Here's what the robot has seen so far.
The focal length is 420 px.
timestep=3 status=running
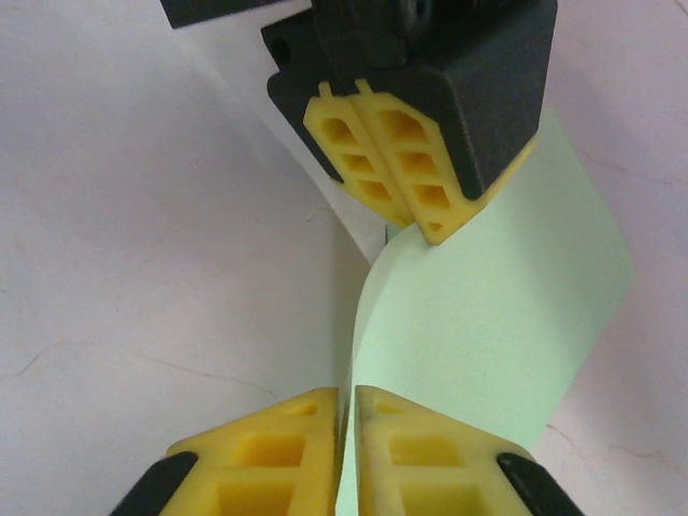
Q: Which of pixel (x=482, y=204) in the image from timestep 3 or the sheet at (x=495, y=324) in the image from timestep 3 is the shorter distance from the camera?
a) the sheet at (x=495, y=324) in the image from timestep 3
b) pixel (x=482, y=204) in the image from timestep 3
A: b
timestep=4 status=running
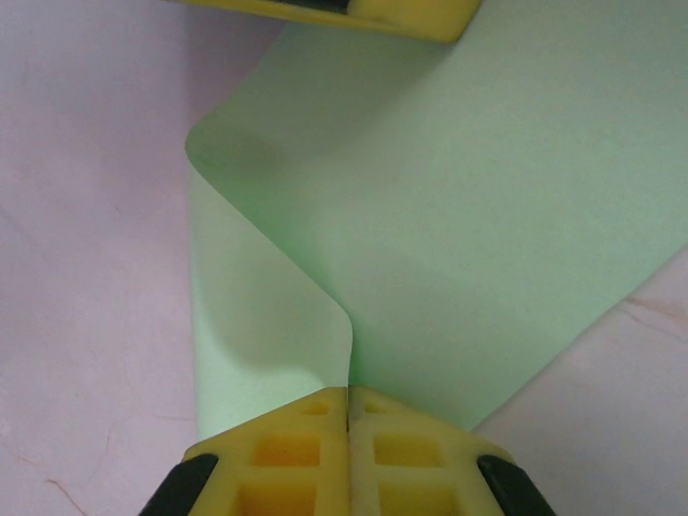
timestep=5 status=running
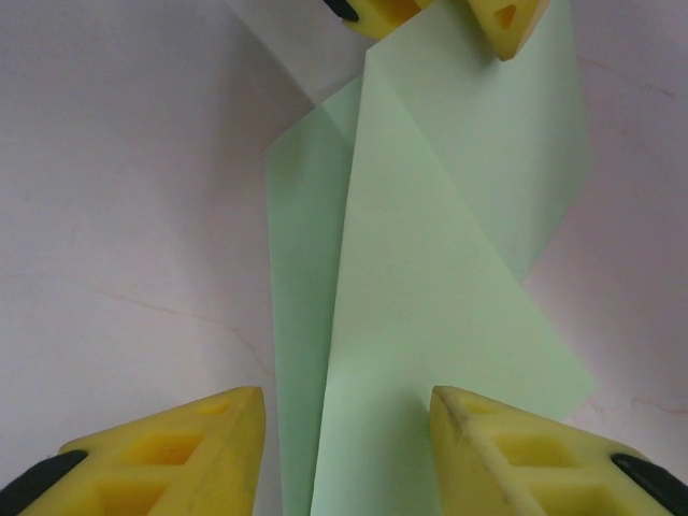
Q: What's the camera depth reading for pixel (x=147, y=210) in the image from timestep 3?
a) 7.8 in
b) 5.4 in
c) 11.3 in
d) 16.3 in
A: b
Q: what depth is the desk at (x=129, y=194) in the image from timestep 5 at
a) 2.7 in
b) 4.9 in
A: b
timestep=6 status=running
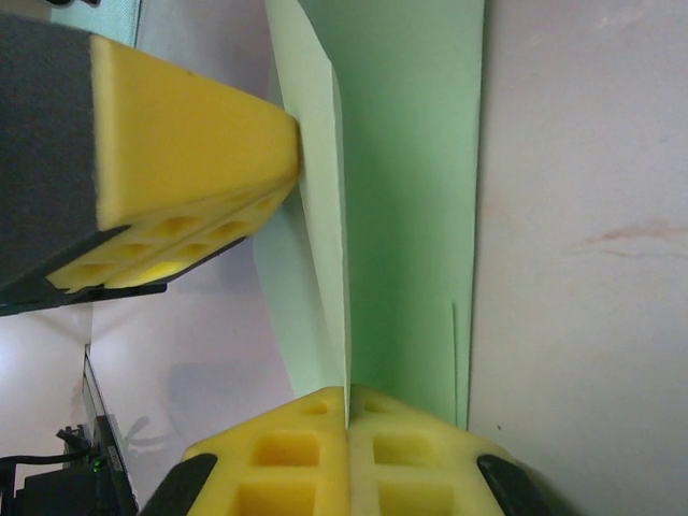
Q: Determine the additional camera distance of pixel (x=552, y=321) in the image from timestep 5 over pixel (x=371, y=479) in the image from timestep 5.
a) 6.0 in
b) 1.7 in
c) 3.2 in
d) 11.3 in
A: b
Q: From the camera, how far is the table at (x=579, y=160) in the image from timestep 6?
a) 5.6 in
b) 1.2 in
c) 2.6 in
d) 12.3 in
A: c
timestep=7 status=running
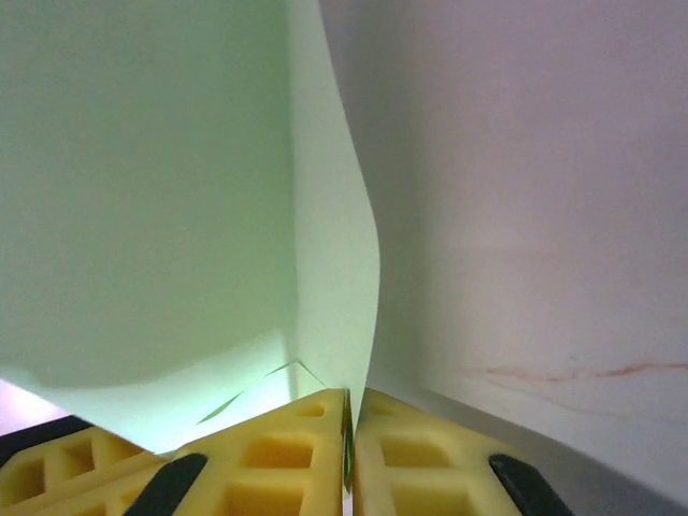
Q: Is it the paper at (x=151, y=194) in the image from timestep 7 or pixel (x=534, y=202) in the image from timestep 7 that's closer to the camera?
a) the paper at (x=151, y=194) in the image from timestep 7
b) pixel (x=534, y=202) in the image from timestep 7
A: b
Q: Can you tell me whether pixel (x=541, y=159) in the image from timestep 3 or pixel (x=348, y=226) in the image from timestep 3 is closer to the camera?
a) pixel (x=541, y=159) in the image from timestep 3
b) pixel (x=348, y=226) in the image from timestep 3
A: b
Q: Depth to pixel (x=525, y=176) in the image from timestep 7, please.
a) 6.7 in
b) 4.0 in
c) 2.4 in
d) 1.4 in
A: c
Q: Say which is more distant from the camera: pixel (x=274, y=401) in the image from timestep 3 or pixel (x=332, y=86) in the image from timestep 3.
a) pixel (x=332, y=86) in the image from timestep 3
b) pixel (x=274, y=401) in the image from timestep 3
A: b
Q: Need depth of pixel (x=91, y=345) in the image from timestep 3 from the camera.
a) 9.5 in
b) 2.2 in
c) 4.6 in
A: c
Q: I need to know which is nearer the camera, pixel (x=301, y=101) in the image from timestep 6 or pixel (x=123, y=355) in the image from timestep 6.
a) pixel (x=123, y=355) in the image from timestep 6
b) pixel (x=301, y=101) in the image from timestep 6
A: b
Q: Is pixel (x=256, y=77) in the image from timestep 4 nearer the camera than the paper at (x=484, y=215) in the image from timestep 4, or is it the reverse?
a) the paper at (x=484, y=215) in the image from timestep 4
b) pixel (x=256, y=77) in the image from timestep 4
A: a
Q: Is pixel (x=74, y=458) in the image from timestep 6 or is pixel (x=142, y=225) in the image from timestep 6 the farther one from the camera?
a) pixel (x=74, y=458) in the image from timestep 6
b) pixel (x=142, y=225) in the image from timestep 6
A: a
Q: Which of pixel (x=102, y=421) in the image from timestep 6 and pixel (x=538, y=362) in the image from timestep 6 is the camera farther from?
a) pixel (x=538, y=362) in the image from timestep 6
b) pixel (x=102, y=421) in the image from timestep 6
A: b
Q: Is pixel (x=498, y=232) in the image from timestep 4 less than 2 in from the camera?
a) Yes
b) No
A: b
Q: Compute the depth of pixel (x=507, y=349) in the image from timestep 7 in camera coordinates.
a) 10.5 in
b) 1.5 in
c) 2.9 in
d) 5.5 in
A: c
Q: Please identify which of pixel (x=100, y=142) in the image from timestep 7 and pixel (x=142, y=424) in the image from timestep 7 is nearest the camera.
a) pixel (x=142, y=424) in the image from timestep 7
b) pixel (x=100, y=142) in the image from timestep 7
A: b
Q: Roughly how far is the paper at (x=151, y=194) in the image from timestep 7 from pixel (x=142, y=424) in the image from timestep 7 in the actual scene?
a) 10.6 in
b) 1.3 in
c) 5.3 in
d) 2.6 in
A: d
